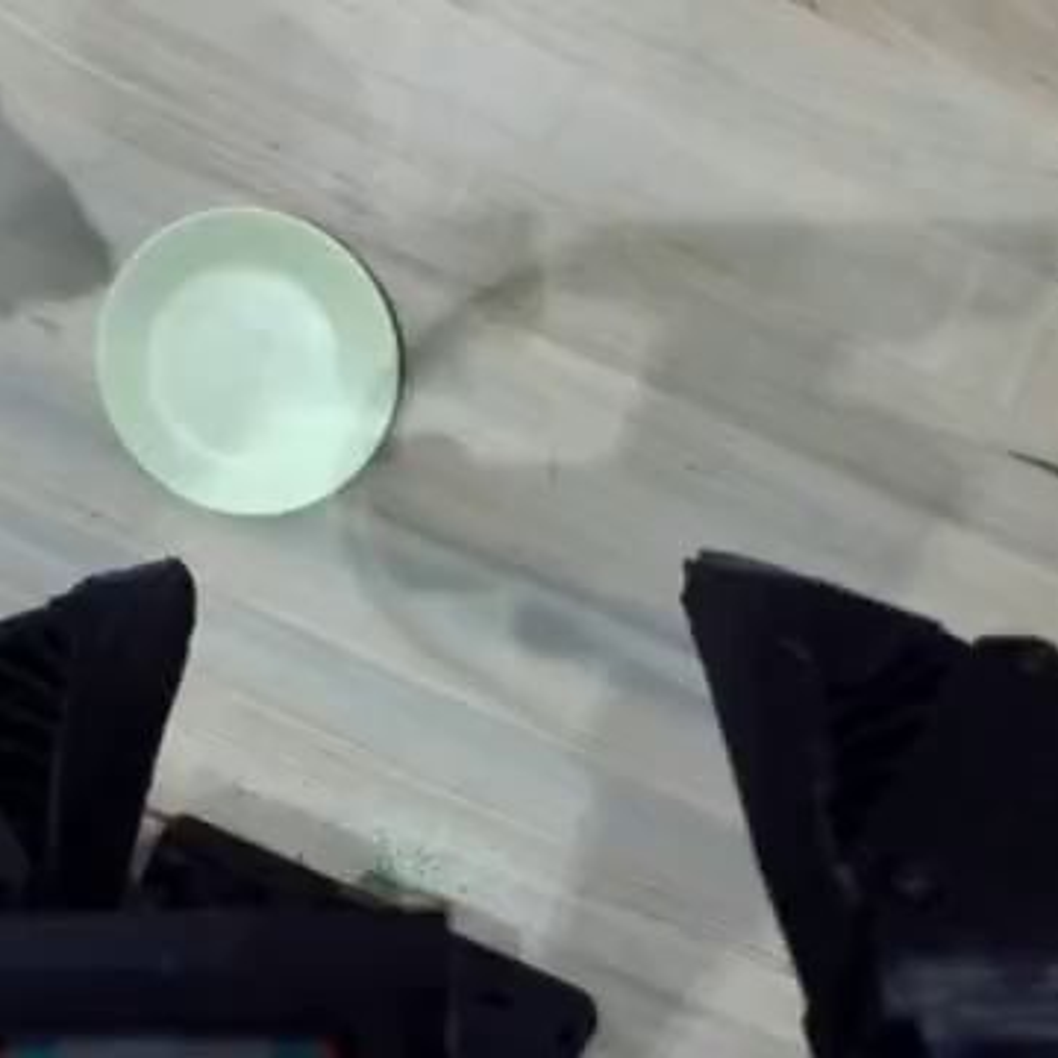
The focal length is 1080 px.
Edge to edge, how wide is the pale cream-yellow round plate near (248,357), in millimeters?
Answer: 114
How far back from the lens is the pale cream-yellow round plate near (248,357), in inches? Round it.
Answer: 16
